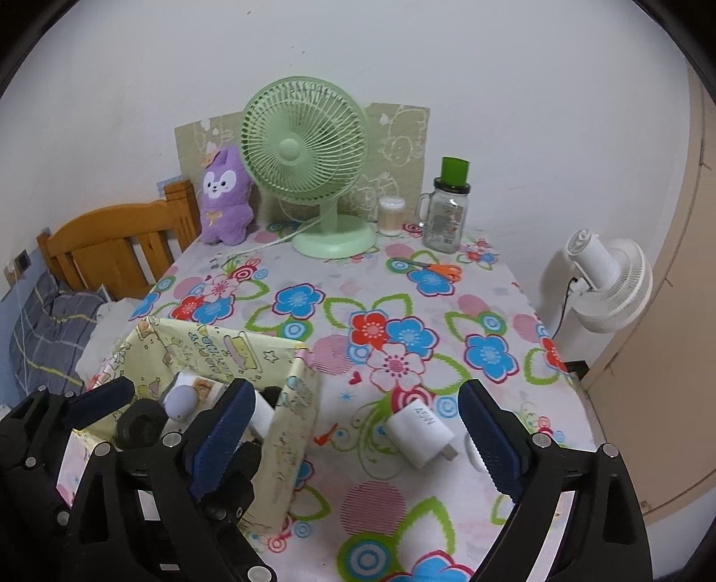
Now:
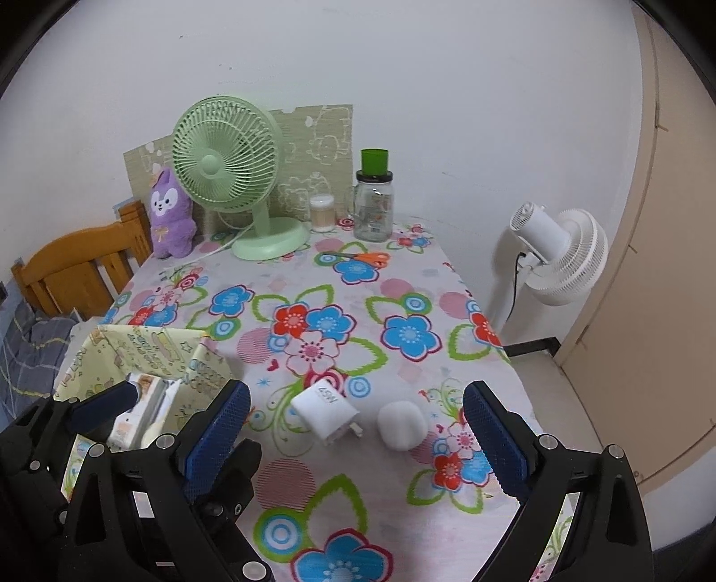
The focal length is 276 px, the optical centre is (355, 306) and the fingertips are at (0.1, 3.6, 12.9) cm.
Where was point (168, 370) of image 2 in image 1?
[235, 377]
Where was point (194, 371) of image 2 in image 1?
[293, 391]
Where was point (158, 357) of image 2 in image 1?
[225, 362]
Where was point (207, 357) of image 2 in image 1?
[304, 373]
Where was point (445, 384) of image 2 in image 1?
[524, 408]
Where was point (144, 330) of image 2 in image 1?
[214, 331]
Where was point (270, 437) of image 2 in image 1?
[355, 458]
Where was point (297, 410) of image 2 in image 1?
[392, 430]
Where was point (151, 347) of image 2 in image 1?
[218, 350]
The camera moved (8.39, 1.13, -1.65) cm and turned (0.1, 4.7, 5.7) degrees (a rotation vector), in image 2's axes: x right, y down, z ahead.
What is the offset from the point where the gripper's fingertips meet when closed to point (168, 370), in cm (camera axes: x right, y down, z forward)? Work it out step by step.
Same point in image 1: (235, 377)
Lens distortion: too large to triangulate
Estimated depth ~ 26.4 cm
Right of the camera ~ -22.1 cm
Down from the camera ~ 7.6 cm
From the fingertips = (right, down, depth) - fingertips = (-22.1, 7.6, 26.4) - (0.1, 3.6, 12.9) = (-22.2, 4.0, 13.5) cm
Between the fingers? no
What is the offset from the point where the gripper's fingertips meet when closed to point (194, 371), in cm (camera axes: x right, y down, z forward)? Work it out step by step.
Same point in image 1: (293, 391)
Lens distortion: too large to triangulate
Estimated depth ~ 20.3 cm
Right of the camera ~ -13.8 cm
Down from the camera ~ 5.6 cm
From the fingertips = (right, down, depth) - fingertips = (-13.8, 5.6, 20.3) - (0.1, 3.6, 12.9) = (-13.9, 2.0, 7.4) cm
Between the fingers? no
